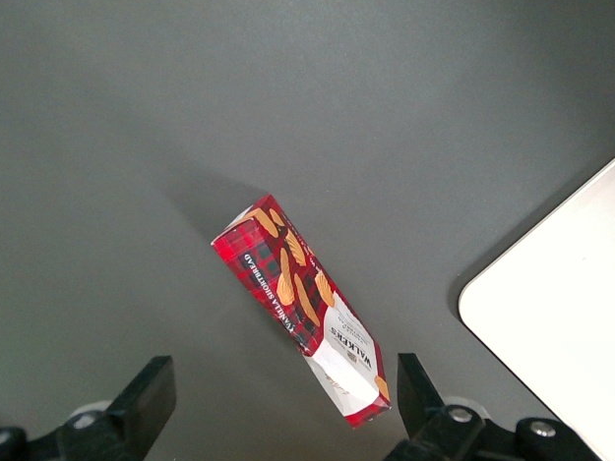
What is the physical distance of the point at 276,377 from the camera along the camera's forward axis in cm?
45.0

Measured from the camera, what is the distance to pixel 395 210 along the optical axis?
1.302 feet

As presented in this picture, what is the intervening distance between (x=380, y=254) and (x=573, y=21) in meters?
0.279

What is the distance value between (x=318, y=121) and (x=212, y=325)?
0.836 ft

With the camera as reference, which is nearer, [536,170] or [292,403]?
[536,170]

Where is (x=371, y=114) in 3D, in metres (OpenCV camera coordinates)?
(0.063, -0.114, 0.375)

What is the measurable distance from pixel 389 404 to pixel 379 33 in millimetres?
338

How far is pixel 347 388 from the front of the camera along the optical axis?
32.1 cm

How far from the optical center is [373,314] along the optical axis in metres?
0.426

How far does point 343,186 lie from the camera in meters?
0.393

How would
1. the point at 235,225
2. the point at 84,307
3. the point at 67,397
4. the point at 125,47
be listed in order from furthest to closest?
the point at 67,397 → the point at 84,307 → the point at 125,47 → the point at 235,225

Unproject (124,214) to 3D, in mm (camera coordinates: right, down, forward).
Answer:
(-195, -17, 408)

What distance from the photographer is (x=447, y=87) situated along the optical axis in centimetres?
36.7

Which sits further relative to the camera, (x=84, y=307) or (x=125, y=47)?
(x=84, y=307)

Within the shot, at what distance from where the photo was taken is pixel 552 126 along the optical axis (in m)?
0.371

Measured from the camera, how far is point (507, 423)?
45.5 cm

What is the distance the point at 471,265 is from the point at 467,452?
34.9 centimetres

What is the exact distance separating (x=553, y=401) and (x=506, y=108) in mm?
341

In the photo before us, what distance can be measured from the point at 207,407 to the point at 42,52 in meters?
0.421

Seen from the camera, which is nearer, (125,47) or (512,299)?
(125,47)

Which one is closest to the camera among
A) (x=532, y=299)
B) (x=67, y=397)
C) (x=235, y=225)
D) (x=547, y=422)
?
(x=547, y=422)

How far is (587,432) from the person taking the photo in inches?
17.67

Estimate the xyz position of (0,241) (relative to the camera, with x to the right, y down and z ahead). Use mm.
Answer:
(-338, 12, 420)
